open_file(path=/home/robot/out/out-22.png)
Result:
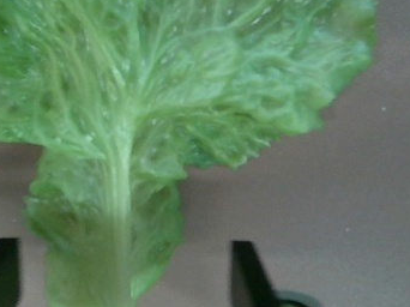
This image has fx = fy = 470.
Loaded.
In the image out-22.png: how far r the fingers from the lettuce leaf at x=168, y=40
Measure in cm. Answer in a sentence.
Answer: The fingertips are 8.3 cm from the lettuce leaf at x=168, y=40.
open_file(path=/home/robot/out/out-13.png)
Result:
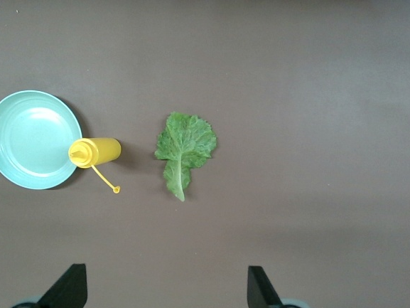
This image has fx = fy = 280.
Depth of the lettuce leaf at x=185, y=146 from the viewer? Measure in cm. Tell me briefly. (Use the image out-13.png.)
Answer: 54.5 cm from the camera.
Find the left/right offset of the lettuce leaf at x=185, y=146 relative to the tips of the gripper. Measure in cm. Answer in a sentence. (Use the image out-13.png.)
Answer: My estimate is 0.9 cm to the right.
